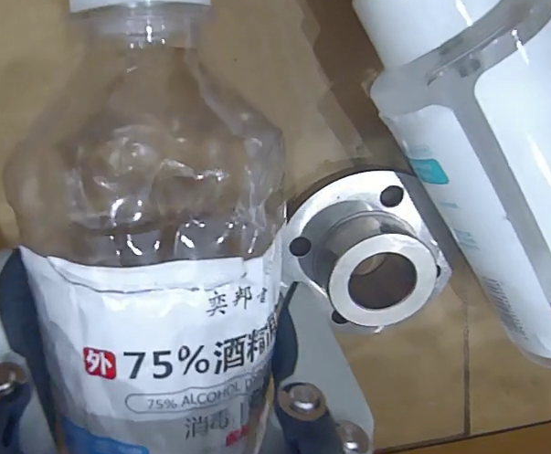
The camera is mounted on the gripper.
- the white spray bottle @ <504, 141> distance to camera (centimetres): 10.8
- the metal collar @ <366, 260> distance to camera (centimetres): 14.1
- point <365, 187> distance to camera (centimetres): 13.9
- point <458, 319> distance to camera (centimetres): 16.9
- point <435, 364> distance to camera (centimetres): 17.5
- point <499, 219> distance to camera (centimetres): 11.8
